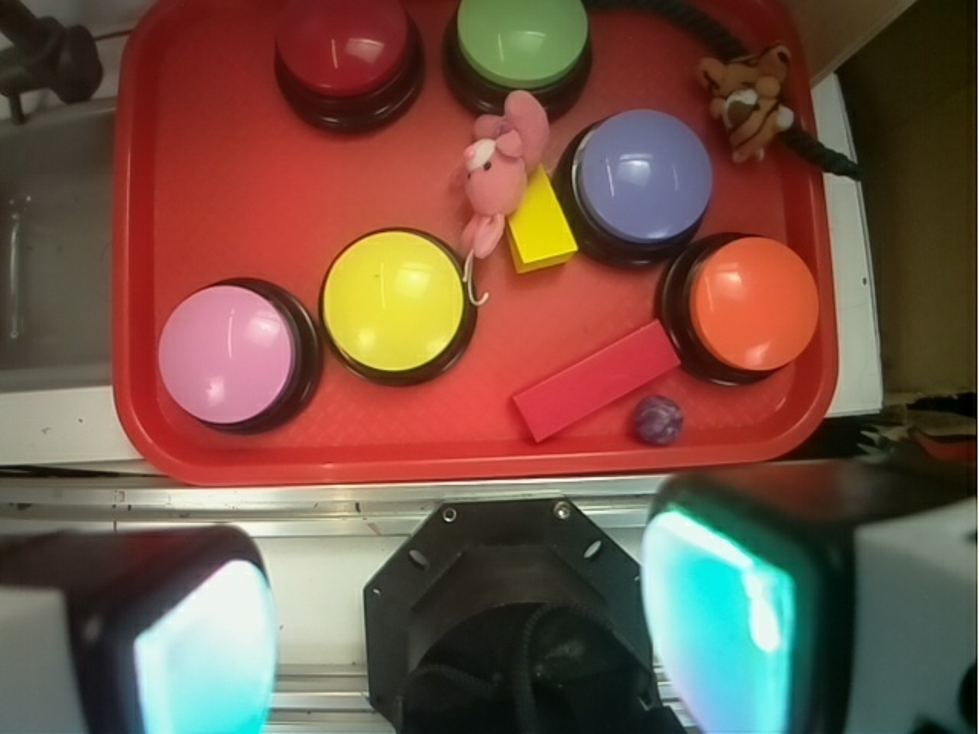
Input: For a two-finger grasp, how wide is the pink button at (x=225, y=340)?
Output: 68 millimetres
